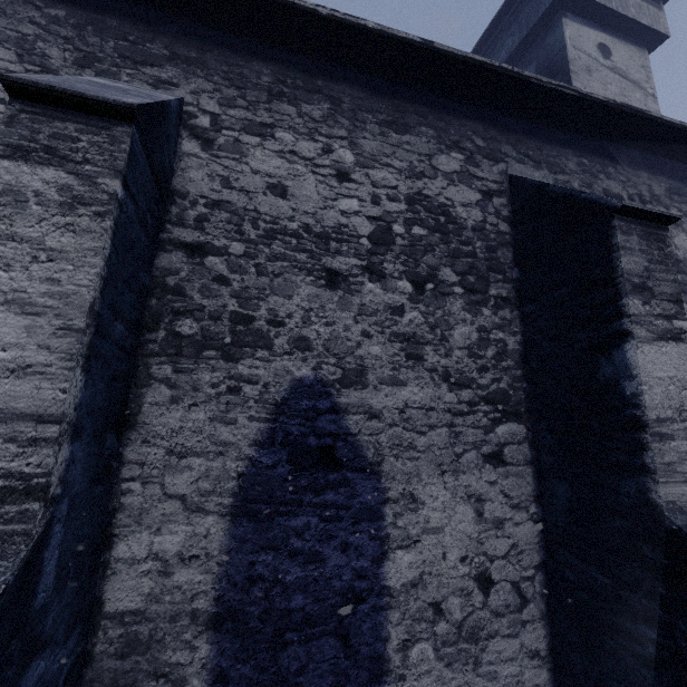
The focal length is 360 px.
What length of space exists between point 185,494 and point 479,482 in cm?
254

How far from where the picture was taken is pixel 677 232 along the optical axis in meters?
5.00

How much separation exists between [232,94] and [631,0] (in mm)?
12997

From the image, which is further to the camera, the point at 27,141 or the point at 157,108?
the point at 157,108

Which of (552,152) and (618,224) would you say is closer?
(618,224)

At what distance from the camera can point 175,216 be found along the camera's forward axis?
3.07 meters

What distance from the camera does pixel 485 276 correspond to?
12.8 ft

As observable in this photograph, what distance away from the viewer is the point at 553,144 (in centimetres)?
466

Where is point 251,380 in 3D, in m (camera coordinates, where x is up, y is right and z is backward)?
(-0.31, -0.77, -2.96)

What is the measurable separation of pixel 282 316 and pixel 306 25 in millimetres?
2982

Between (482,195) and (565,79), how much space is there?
8156 mm

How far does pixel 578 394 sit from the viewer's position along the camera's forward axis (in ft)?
10.5

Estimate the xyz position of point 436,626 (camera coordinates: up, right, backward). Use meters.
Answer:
(-2.32, 0.76, -2.97)

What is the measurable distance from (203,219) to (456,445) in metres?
3.09

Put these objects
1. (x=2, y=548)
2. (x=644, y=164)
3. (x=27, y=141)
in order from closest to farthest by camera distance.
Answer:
(x=2, y=548) → (x=27, y=141) → (x=644, y=164)

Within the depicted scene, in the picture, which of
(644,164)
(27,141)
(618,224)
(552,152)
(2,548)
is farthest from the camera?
(644,164)

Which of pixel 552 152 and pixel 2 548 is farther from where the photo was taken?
pixel 552 152

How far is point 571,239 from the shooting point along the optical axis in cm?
341

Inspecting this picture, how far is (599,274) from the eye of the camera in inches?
123

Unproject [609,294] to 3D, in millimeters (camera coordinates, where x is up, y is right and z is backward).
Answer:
(408, 2221, -3011)

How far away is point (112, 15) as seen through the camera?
10.8 ft

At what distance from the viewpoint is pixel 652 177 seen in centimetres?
511

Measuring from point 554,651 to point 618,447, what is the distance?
1.97 metres
